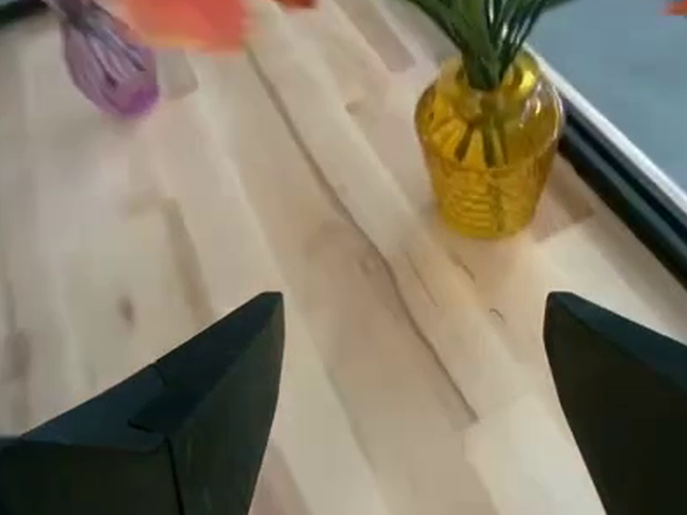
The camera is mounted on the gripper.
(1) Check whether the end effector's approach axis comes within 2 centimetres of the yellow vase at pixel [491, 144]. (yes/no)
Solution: No
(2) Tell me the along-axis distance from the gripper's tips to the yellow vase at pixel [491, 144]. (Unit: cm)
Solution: Estimated 16.2 centimetres.
